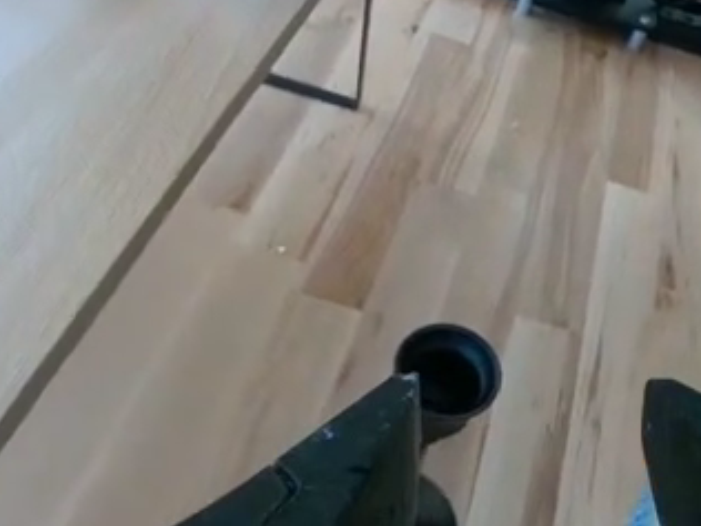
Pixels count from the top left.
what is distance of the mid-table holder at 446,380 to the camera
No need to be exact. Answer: Roughly 22 centimetres.
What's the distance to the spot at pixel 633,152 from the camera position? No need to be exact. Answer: Roughly 54 centimetres.
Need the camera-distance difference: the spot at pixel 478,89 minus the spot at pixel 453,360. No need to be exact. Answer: Roughly 35 centimetres.
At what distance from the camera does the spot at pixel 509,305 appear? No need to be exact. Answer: Roughly 44 centimetres.
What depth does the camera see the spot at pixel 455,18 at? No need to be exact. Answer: Roughly 63 centimetres.
